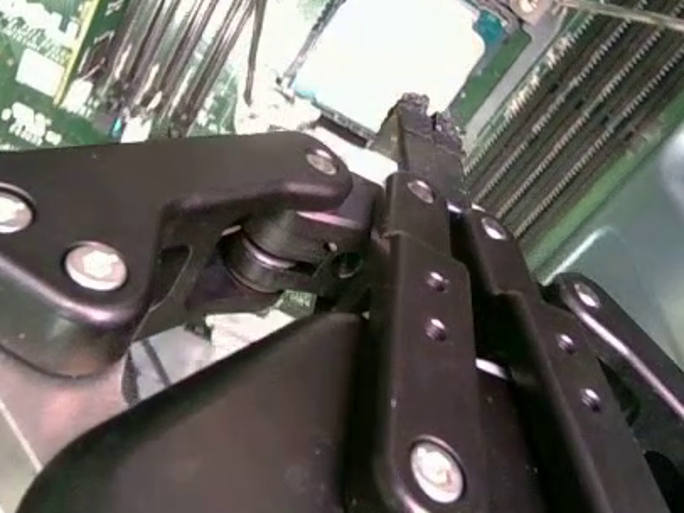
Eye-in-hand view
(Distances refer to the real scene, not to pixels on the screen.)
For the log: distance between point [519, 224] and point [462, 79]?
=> Approximately 6.1 centimeters.
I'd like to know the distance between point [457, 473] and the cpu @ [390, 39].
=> Best guess: 15.2 centimeters.
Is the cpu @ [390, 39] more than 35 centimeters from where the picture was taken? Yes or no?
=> no
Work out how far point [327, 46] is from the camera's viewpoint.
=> I'd say 19.5 centimeters.
